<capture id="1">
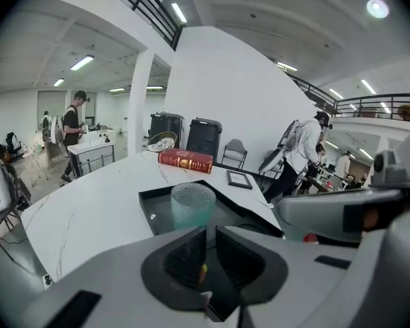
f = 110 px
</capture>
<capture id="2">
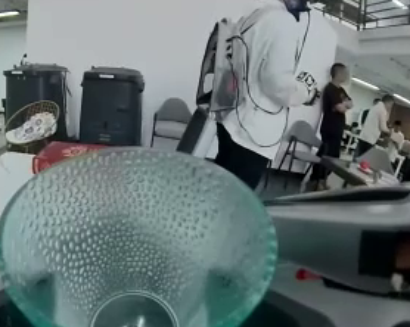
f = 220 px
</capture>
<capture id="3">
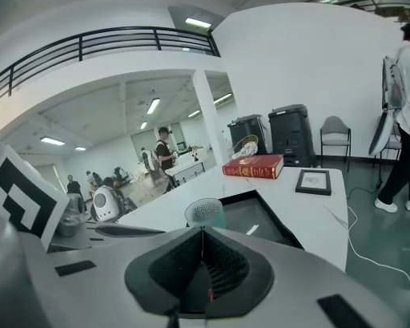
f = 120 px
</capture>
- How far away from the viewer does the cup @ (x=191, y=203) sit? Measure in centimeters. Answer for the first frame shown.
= 17
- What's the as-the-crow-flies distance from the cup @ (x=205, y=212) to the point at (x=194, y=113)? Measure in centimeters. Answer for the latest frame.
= 520
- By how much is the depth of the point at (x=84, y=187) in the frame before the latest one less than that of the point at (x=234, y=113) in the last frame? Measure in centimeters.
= 447
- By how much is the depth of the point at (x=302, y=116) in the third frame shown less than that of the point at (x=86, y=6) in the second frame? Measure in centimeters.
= 64
